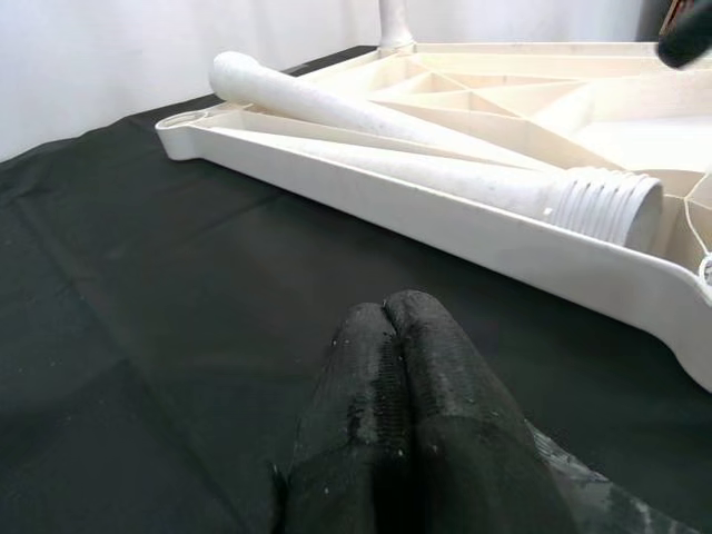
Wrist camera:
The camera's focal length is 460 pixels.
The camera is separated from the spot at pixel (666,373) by 7 inches.
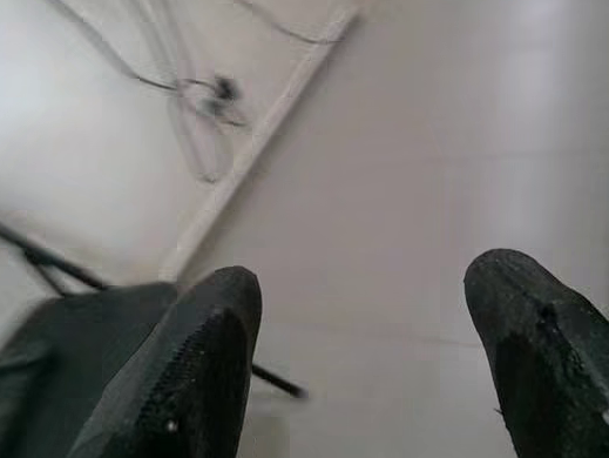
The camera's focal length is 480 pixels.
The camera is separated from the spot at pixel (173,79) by 49 inches.
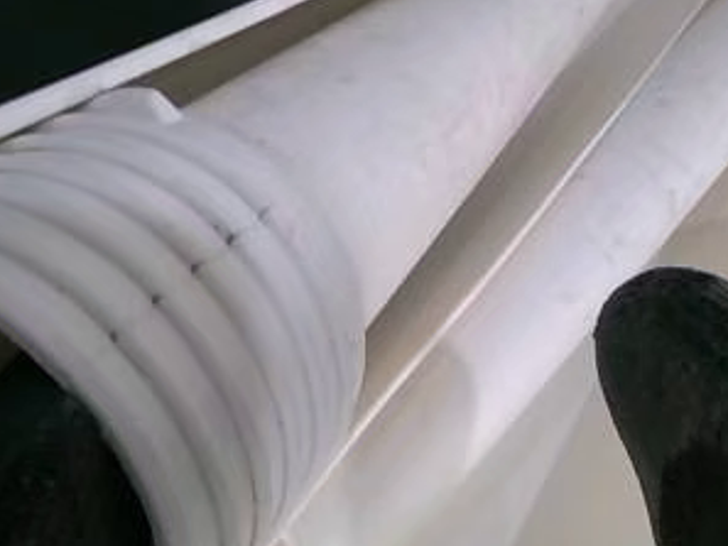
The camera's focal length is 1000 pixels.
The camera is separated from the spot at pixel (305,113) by 5 inches.
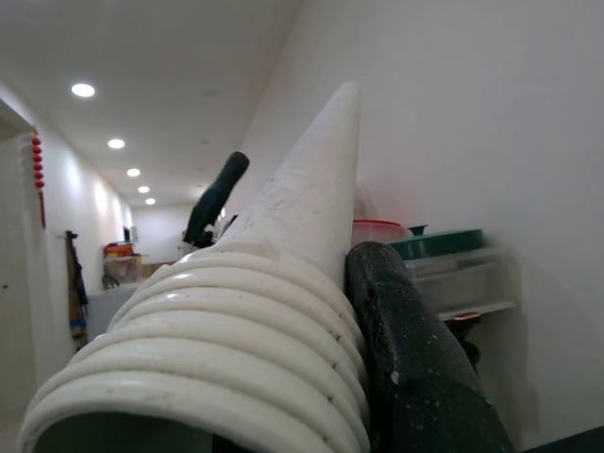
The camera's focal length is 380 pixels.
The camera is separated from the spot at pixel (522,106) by 34 inches.
